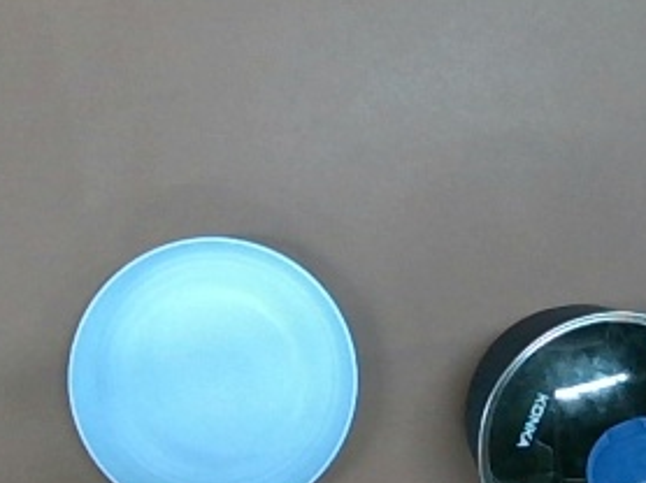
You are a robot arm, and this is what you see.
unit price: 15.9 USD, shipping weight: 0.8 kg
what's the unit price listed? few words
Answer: 15.9 USD
The blue plate at pixel (212, 379) is how far from the camera? Answer in a sentence.
Answer: I'd say 638mm.
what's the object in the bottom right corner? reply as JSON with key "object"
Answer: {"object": "round dark container with a clear lid, partly out of frame"}
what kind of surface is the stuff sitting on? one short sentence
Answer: It's a plain, smooth grey-brown surface.
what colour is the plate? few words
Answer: light blue
